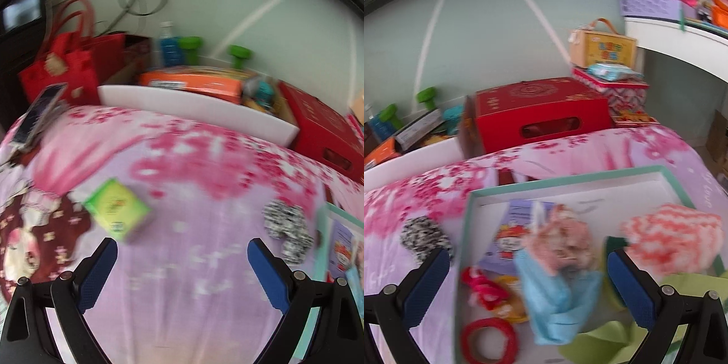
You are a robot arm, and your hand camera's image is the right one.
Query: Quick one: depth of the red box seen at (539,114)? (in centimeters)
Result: 42.4 cm
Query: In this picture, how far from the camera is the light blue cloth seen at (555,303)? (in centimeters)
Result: 12.7 cm
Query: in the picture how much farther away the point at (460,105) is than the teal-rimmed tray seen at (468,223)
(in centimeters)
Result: 32.0 cm
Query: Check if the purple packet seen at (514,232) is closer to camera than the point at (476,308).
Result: No
